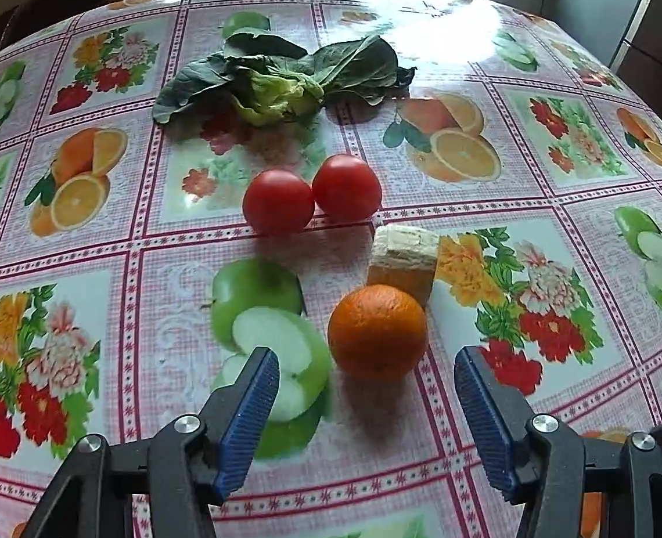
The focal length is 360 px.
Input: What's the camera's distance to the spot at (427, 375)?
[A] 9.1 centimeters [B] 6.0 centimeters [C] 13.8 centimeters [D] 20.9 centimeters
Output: [C]
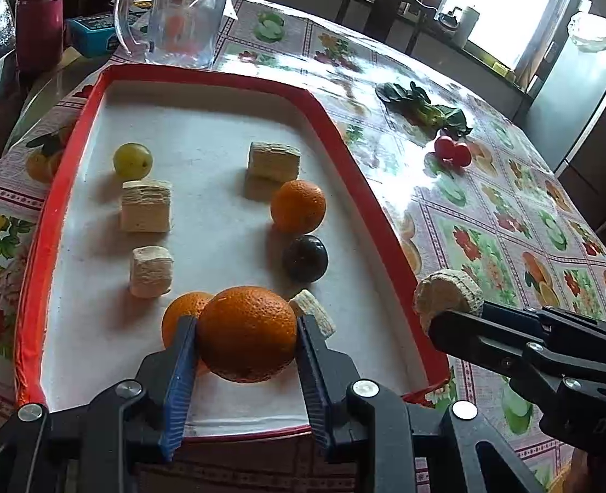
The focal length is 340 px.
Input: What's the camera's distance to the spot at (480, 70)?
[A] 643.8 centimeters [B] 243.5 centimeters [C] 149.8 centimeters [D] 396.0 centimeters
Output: [C]
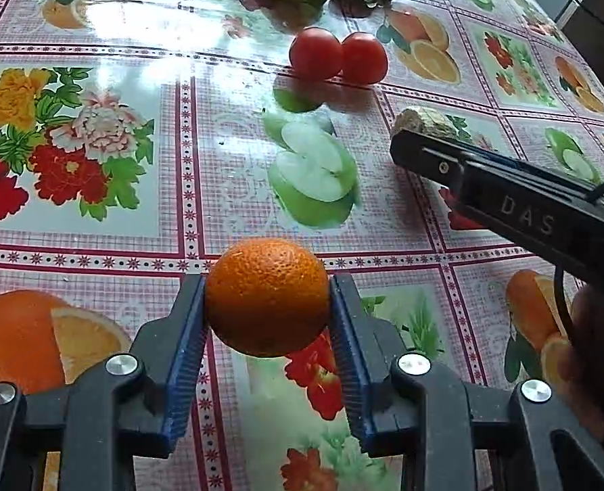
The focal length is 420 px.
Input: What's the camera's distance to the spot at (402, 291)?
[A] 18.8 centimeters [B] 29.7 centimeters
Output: [A]
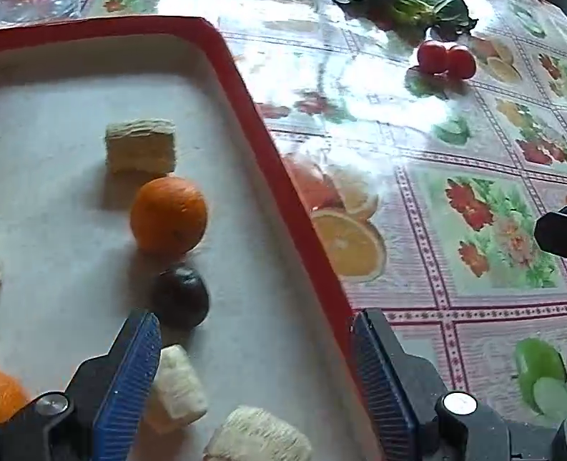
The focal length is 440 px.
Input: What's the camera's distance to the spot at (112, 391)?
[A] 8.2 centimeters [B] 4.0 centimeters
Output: [A]
